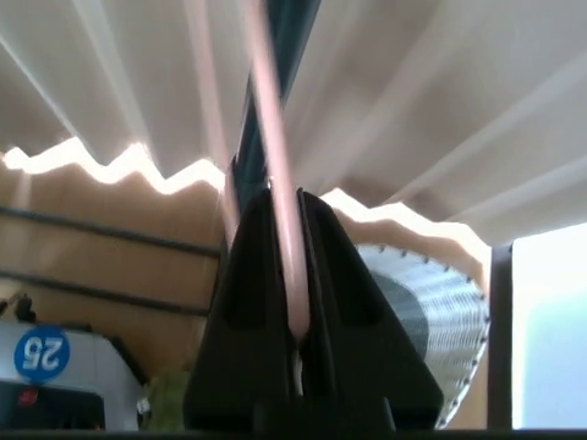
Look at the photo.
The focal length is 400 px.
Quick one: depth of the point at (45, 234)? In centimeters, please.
Around 90.7 cm
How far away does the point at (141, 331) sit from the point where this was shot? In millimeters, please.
Around 926 mm
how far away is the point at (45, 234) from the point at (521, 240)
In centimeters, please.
Around 119.7 cm
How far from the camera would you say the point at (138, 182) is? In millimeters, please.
Around 985 mm
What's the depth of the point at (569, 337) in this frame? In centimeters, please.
Around 92.6 cm
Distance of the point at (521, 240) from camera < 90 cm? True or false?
False
